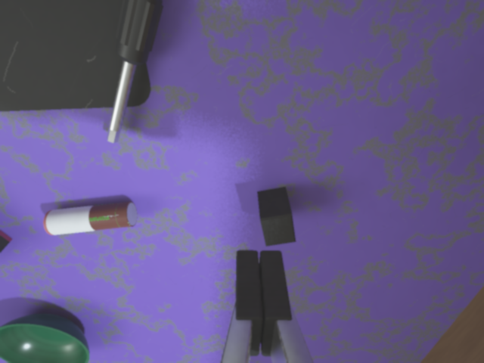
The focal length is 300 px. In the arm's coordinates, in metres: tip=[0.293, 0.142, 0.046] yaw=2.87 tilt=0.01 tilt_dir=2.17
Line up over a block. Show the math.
Block: at (276, 216)
Spot straight below the gripper: (249, 152)
Gap right in the picture ≈ 0.021 m
Gap up in the picture ≈ -0.034 m
Picture right, in the arm's axes = (cos(yaw), sin(yaw)) = (cos(2.87), sin(2.87)) = (-0.963, 0.268)
Picture up, in the arm's axes = (-sin(yaw), cos(yaw)) = (-0.268, -0.963)
Move = gap right · picture right + gap up · picture up = 0.021 · (-0.963, 0.268) + (-0.034) · (-0.268, -0.963) = (-0.011, 0.038) m
Target = tip + move = (0.293, 0.142) + (-0.011, 0.038) = (0.282, 0.180) m
Distance to move = √((-0.011)² + 0.038²) = 0.040 m
Lined up to begin with (within 0.02 m)? 0.040 ≥ 0.02, so no
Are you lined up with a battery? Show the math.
Battery: at (90, 218)
Spot straight below the gripper: (249, 152)
Gap right in the picture ≈ -0.126 m
Gap up in the picture ≈ -0.052 m
Picture right, in the arm's axes = (cos(yaw), sin(yaw)) = (cos(2.87), sin(2.87)) = (-0.963, 0.268)
Picture up, in the arm's axes = (-sin(yaw), cos(yaw)) = (-0.268, -0.963)
Move = gap right · picture right + gap up · picture up = -0.126 · (-0.963, 0.268) + (-0.052) · (-0.268, -0.963) = (0.135, 0.016) m
Target = tip + move = (0.293, 0.142) + (0.135, 0.016) = (0.428, 0.158) m
Distance to move = √(0.135² + 0.016²) = 0.136 m
Lined up (within 0.02 m)? 0.136 ≥ 0.02, so no
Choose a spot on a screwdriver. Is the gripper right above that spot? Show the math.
Screwdriver: at (132, 51)
Spot straight below the gripper: (249, 152)
Gap right in the picture ≈ -0.069 m
Gap up in the picture ≈ 0.074 m
Picture right, in the arm's axes = (cos(yaw), sin(yaw)) = (cos(2.87), sin(2.87)) = (-0.963, 0.268)
Picture up, in the arm's axes = (-sin(yaw), cos(yaw)) = (-0.268, -0.963)
Move = gap right · picture right + gap up · picture up = -0.069 · (-0.963, 0.268) + 0.074 · (-0.268, -0.963) = (0.047, -0.090) m
Target = tip + move = (0.293, 0.142) + (0.047, -0.090) = (0.340, 0.052) m
Distance to move = √(0.047² + (-0.090)²) = 0.102 m
Lined up (within 0.02 m)? 0.102 ≥ 0.02, so no
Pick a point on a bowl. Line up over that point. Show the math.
Bowl: at (42, 340)
Spot straight below the gripper: (249, 152)
Gap right in the picture ≈ -0.242 m
Gap up in the picture ≈ -0.258 m
Picture right, in the arm's axes = (cos(yaw), sin(yaw)) = (cos(2.87), sin(2.87)) = (-0.963, 0.268)
Picture up, in the arm's axes = (-sin(yaw), cos(yaw)) = (-0.268, -0.963)
Move = gap right · picture right + gap up · picture up = -0.242 · (-0.963, 0.268) + (-0.258) · (-0.268, -0.963) = (0.302, 0.184) m
Target = tip + move = (0.293, 0.142) + (0.302, 0.184) = (0.595, 0.326) m
Distance to move = √(0.302² + 0.184²) = 0.354 m
Lined up to begin with (within 0.02 m)? 0.354 ≥ 0.02, so no
